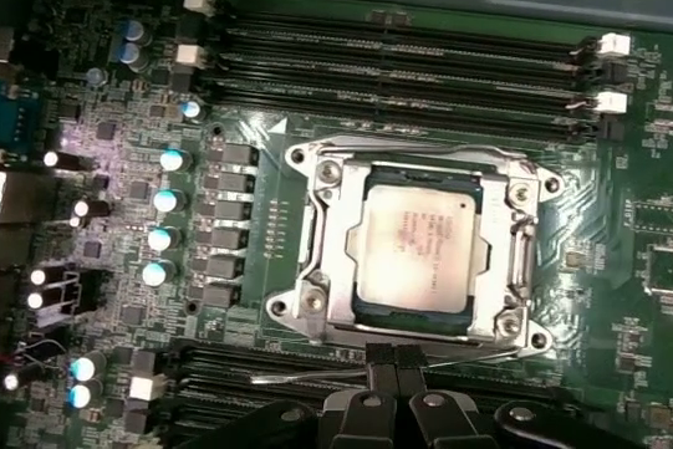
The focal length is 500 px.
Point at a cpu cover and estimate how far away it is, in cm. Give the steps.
Location: (330, 224)
Edge pixels: (408, 336), (422, 146)
Apparent span = √((422 - 408)² + (336 - 146)²) = 191 px
Real span ≈ 6.8 cm
Distance from the camera = focal length × real span / apparent span = 500 × 6.8 / 191 = 17.8 cm
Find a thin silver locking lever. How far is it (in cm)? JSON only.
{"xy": [310, 376], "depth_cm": 17.4}
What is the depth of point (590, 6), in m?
0.177
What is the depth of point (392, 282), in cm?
17.2
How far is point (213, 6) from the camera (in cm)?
17.5
